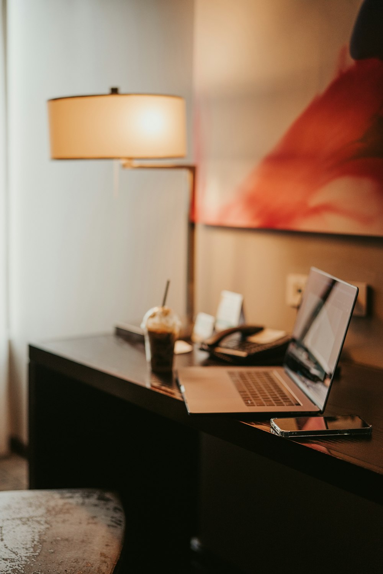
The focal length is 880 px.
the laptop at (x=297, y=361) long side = 0.37 m
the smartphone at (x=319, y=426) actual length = 0.16 m
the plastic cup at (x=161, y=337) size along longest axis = 0.13 m
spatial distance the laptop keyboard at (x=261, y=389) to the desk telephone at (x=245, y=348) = 0.22 m
